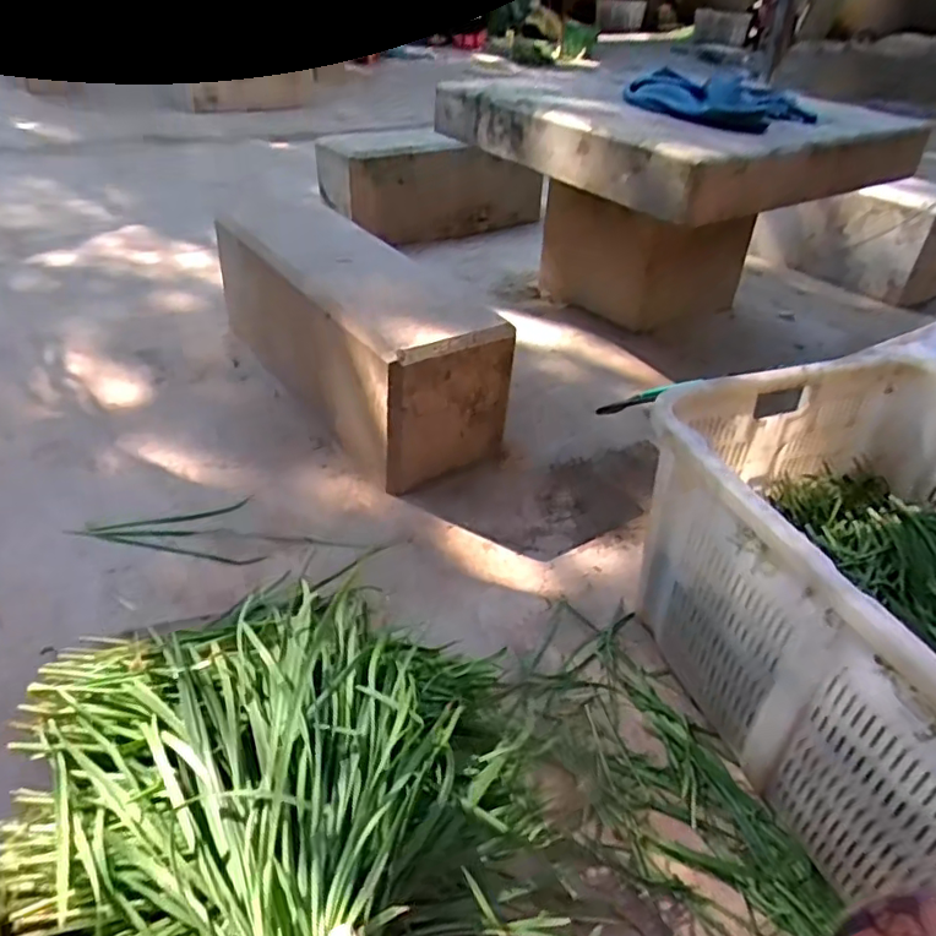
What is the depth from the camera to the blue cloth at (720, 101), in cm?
135.8
